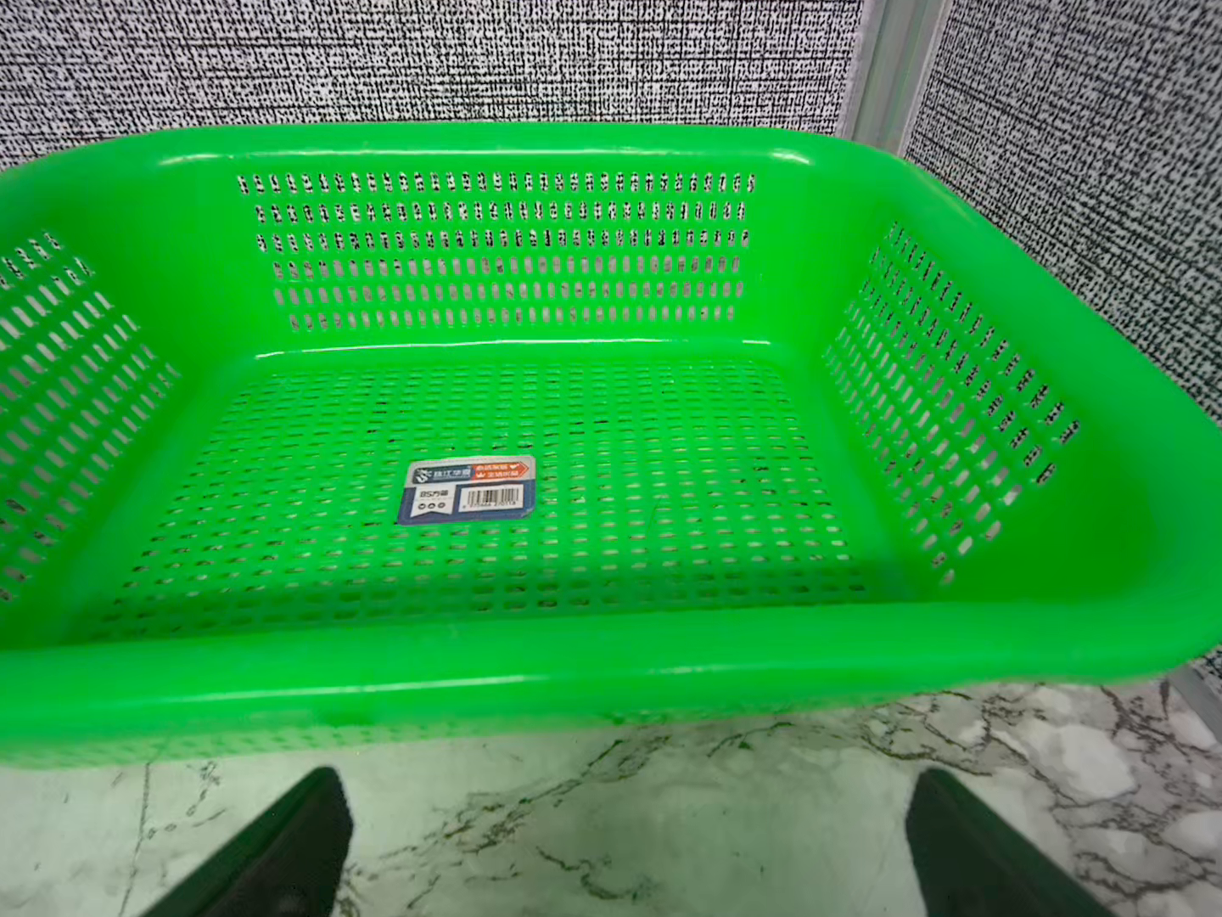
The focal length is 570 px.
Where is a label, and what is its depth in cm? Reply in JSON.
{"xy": [463, 489], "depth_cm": 24.7}
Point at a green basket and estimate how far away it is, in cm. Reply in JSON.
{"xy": [876, 486], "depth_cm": 24.7}
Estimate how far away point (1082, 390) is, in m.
0.161
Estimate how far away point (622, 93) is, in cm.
34.9
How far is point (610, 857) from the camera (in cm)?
16.2
